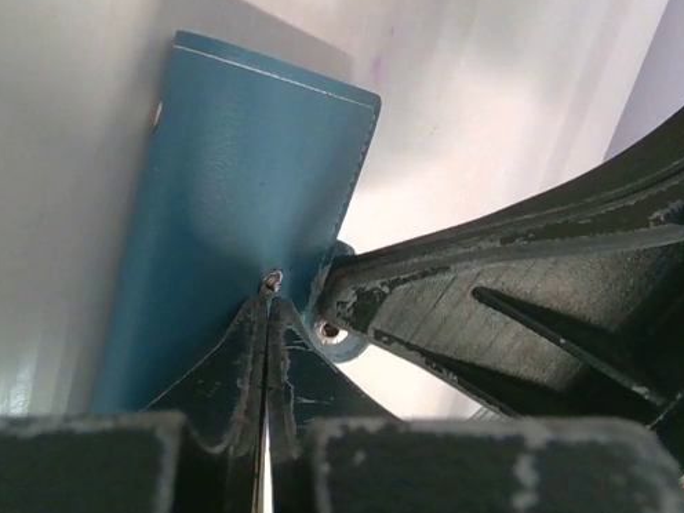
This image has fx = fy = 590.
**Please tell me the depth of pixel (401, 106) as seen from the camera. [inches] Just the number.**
8.0

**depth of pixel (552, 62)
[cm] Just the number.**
34.9

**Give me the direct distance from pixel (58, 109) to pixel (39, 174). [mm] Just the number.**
11

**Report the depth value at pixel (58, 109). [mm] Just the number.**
92

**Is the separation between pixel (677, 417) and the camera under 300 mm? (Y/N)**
Y

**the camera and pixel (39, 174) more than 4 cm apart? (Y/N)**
Y

